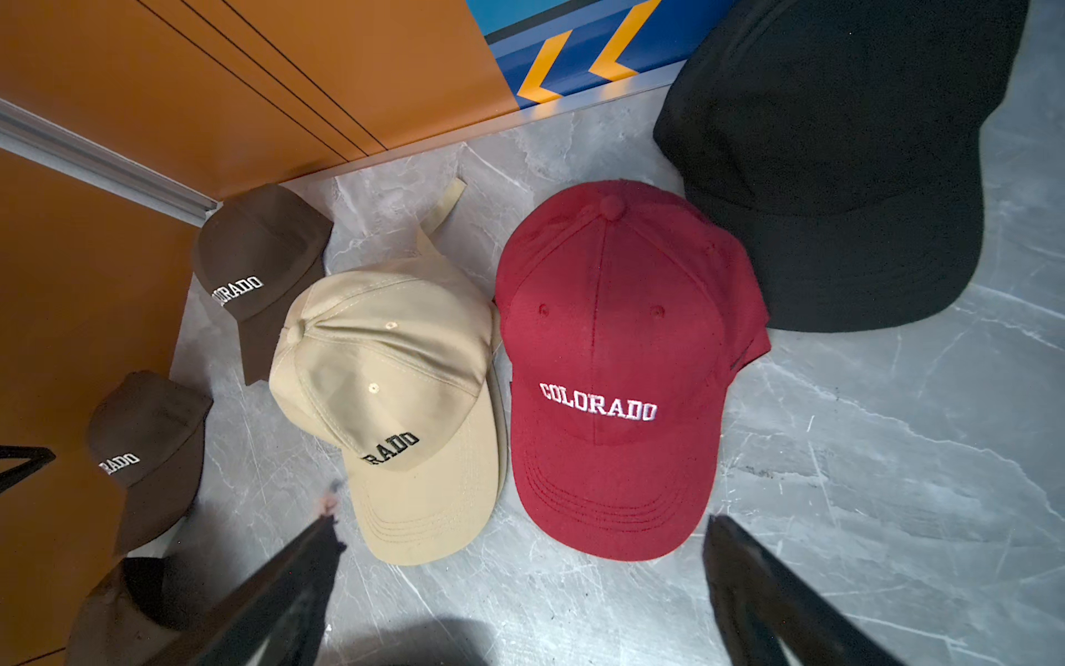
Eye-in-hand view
If the robot pushed the red cap at <630, 297> sideways toward the brown cap at <146, 426>, would it push to the left or right, as seen by the camera? -> Left
A robot must accept the correct claim about distance to the camera. Which does it accept: the beige cap at <383, 357> is nearer or the brown cap at <146, 426> is nearer? -> The beige cap is nearer
Sweeping the red cap at <630, 297> away from the brown cap at <146, 426> means moving it which way in the image, left or right? -> Right
